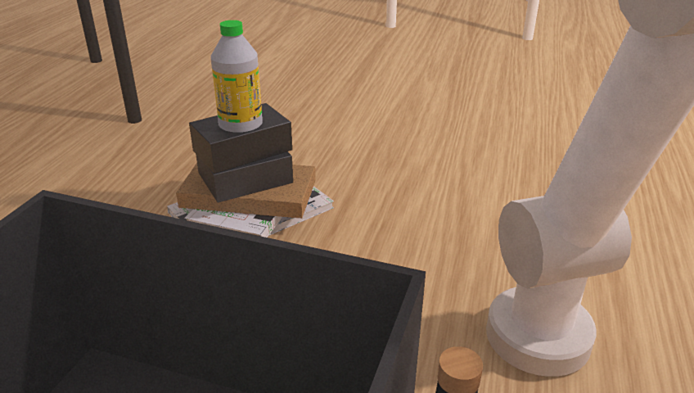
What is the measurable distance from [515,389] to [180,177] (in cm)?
66.1

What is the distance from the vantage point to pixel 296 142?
1.196 meters

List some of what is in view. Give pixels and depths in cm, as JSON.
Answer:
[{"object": "box", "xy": [241, 144], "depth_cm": 89.0}]

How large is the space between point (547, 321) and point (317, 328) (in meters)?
0.275

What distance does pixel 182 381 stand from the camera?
70.8 cm

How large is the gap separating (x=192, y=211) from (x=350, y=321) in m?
0.441

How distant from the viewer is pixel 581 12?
1.906 m

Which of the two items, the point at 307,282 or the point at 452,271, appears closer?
the point at 307,282

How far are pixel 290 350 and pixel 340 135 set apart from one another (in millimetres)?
650

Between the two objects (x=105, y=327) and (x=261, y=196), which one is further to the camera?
(x=261, y=196)

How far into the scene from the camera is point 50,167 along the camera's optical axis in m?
1.111

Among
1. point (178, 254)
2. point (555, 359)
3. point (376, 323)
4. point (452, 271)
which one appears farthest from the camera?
point (452, 271)

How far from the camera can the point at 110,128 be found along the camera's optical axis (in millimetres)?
1241

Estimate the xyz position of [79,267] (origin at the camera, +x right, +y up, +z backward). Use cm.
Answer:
(-28.8, -7.6, -67.3)

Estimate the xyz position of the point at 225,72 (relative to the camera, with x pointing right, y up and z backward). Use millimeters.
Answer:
(-164, 167, -842)

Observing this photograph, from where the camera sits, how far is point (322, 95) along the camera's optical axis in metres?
1.380

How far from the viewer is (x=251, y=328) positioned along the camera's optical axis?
634 mm

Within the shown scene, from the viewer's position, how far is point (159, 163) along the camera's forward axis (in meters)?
1.125
